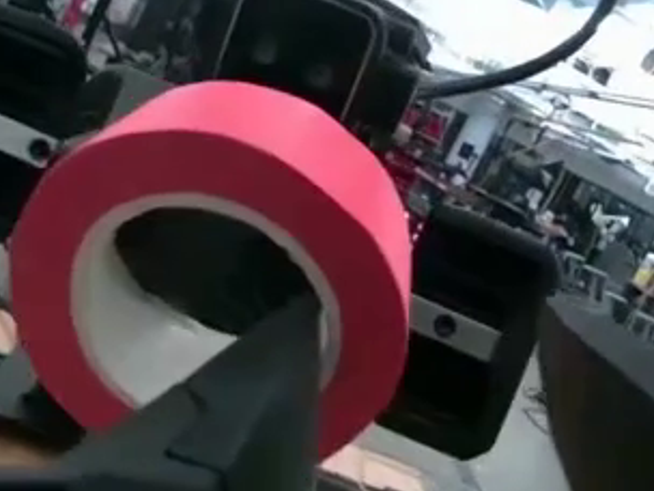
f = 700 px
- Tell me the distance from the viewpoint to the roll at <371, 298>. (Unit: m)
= 0.107
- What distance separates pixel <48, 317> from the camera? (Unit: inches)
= 4.6
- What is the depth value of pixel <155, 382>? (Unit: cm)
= 12.6
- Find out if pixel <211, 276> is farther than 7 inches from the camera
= no
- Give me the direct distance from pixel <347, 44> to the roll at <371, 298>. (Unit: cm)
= 13.2
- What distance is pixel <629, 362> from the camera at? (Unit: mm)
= 79
